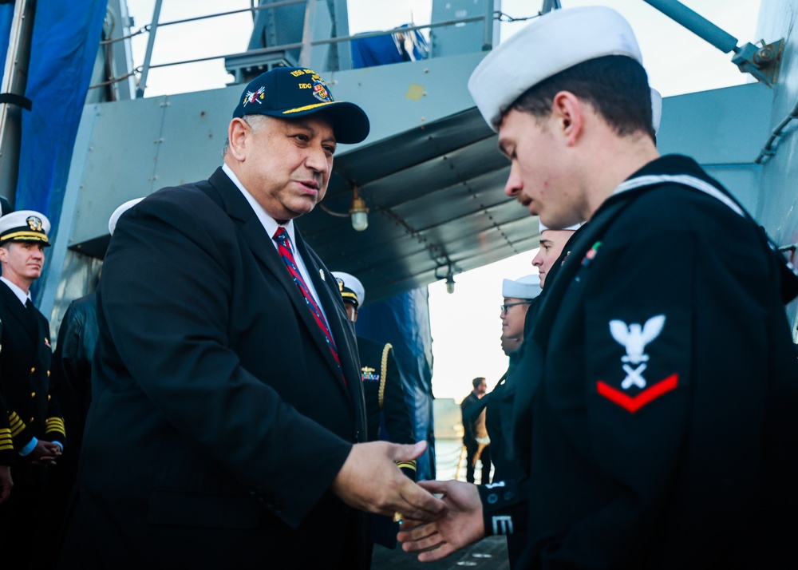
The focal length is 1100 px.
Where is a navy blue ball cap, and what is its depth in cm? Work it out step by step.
Position in the image: (302, 102)
Endpoints: (249, 85), (369, 124)
Size in pixels = √((369 - 249)² + (124 - 85)²) = 126 px
Real size ≈ 21.9 cm
Distance = focal length · real size / size in pixels = 1100 · 21.9 / 126 = 191.2 cm
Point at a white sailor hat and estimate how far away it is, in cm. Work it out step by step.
Position in the image: (547, 55)
Endpoints: (472, 92), (623, 18)
Size in pixels = √((623 - 472)² + (92 - 18)²) = 168 px
Real size ≈ 21.8 cm
Distance = focal length · real size / size in pixels = 1100 · 21.8 / 168 = 142.7 cm
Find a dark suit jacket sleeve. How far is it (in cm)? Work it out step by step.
Position in the image: (198, 358)
Endpoints: (131, 211), (332, 523)
Size in pixels = √((332 - 131)² + (523 - 211)²) = 371 px
Real size ≈ 53.1 cm
Distance = focal length · real size / size in pixels = 1100 · 53.1 / 371 = 157.4 cm
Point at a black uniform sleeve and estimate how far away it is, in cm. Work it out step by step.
Position in the image: (664, 389)
Endpoints: (630, 564), (697, 217)
Size in pixels = √((697 - 630)² + (564 - 217)²) = 353 px
Real size ≈ 39.2 cm
Distance = focal length · real size / size in pixels = 1100 · 39.2 / 353 = 122.2 cm
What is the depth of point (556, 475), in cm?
131.6
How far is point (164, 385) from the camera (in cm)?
154.1
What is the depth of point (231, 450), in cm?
152.9
